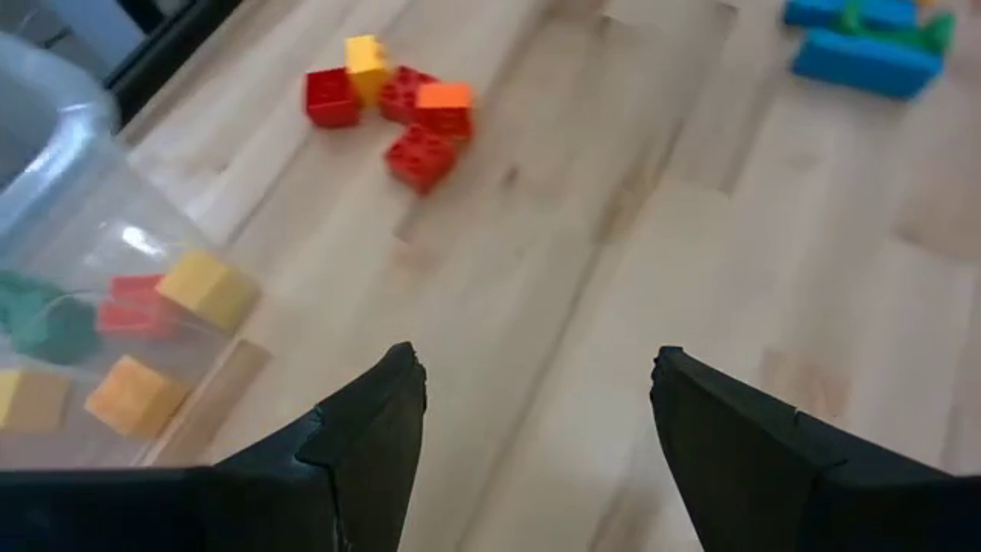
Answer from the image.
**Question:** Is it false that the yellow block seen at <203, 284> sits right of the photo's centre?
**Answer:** yes

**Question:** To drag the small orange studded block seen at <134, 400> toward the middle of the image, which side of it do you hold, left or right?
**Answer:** right

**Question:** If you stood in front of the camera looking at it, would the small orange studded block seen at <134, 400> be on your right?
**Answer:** yes

